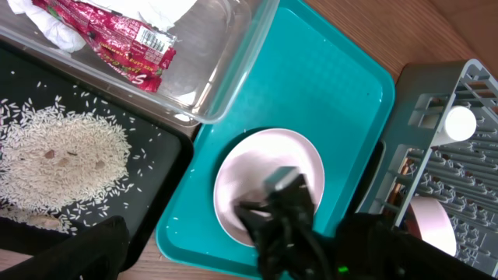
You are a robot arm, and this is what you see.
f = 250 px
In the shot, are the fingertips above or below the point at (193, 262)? above
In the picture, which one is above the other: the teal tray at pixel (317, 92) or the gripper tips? the teal tray at pixel (317, 92)
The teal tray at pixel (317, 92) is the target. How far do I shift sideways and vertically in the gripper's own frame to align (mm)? right 108; down 38
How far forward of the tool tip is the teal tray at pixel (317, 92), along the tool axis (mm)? 334
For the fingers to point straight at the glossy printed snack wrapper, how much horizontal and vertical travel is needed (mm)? left 124; up 41
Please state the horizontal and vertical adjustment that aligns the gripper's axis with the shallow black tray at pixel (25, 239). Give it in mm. left 257; down 156
